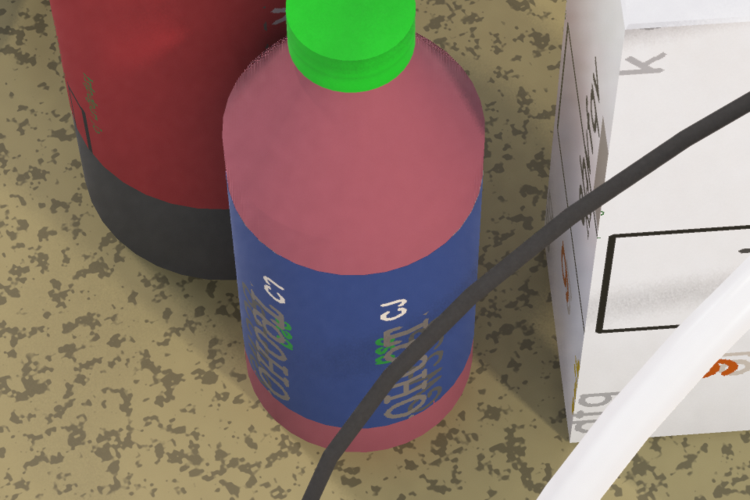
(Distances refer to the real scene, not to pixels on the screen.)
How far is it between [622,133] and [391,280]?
8.3cm

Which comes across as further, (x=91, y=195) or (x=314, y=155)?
(x=91, y=195)

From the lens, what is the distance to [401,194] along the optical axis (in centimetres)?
61.8

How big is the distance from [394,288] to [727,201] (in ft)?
0.286

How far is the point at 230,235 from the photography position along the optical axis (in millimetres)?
729

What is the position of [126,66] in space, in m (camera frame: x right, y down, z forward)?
(-0.064, -0.047, 0.664)

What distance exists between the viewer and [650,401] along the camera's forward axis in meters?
0.471

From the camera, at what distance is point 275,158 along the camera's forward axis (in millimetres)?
619

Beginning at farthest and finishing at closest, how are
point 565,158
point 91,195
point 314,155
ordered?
point 91,195
point 565,158
point 314,155

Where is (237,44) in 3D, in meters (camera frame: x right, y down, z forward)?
(-0.035, -0.052, 0.649)

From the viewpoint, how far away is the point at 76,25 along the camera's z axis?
0.666 meters

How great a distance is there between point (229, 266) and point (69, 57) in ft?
0.287

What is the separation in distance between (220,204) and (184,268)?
0.040 meters

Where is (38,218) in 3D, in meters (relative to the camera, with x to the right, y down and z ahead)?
(-0.099, -0.009, 0.762)

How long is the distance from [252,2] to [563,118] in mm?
96

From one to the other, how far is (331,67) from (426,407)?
0.492 ft

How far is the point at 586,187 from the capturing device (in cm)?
64.1

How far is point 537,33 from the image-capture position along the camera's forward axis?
2.607 feet

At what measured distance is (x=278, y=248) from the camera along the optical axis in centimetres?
63.7

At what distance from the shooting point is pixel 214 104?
67.1 centimetres

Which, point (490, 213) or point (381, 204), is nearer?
point (381, 204)

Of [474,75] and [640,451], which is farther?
[474,75]

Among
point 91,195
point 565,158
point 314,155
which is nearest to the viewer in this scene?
point 314,155
